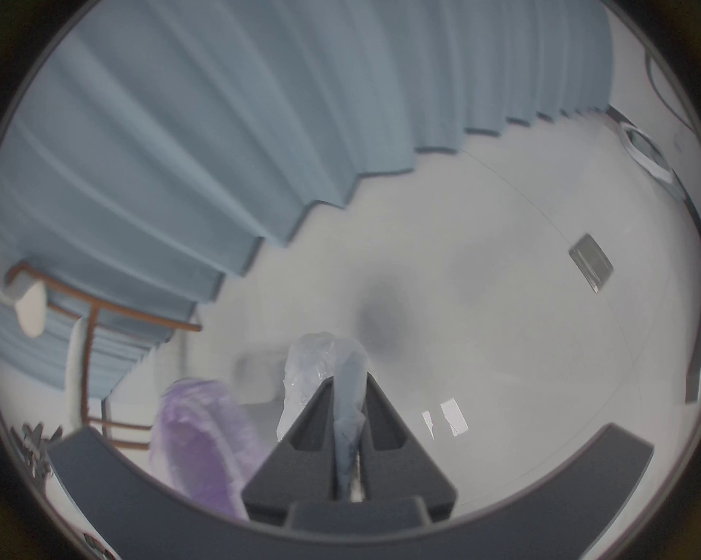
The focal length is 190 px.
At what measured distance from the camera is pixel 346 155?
0.425m

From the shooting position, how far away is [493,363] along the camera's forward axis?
0.271 meters

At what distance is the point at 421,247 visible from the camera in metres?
0.396

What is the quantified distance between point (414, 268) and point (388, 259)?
6.4cm

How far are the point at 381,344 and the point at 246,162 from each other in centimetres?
48.6

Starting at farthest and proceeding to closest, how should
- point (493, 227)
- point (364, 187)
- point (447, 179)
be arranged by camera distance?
point (364, 187) > point (447, 179) > point (493, 227)

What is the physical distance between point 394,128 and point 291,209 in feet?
1.107

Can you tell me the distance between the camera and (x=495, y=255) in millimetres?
328

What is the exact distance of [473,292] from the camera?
0.326 m

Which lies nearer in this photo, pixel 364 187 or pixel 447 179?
pixel 447 179

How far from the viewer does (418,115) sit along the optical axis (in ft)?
1.169

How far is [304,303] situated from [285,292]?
7.3cm

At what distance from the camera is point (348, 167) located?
0.451 metres

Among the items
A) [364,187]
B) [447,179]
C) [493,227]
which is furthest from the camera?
[364,187]

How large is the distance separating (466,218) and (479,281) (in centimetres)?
15.2

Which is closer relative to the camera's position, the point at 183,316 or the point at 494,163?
the point at 494,163

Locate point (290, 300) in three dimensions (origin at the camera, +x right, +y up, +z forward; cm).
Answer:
(-15.7, -5.1, 48.0)

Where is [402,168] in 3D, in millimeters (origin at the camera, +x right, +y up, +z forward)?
(147, 310, 463)

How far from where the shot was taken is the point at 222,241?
463 millimetres

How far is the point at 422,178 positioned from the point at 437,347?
42.9cm

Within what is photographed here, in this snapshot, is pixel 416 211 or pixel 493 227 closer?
pixel 493 227

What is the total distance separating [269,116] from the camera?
269 mm

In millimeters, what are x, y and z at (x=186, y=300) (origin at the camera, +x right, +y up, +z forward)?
(-651, -77, 601)
